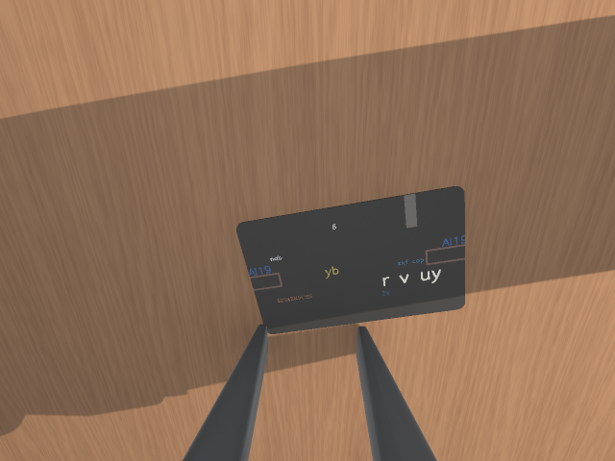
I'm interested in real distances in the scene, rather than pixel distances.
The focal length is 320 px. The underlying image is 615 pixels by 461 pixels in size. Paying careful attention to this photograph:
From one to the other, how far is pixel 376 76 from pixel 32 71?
11.2 cm

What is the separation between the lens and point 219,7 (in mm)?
98

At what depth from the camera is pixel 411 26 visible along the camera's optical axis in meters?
0.098

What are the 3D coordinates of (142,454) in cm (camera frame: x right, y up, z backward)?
(-9.1, -12.4, -17.9)

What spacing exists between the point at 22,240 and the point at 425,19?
0.168 meters

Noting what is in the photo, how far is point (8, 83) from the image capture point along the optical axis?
10.8cm

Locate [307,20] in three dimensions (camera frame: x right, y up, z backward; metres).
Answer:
(0.000, 0.064, -0.099)

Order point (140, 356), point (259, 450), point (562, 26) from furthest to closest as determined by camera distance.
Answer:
point (259, 450)
point (140, 356)
point (562, 26)

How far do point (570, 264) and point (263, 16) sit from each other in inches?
5.68

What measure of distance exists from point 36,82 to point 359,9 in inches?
4.23

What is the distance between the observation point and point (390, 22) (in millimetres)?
98

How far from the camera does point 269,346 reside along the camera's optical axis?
0.147 m

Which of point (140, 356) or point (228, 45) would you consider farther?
point (140, 356)

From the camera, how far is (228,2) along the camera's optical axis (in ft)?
0.319

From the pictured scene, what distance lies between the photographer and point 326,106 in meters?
0.108

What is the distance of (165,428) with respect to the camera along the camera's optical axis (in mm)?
170
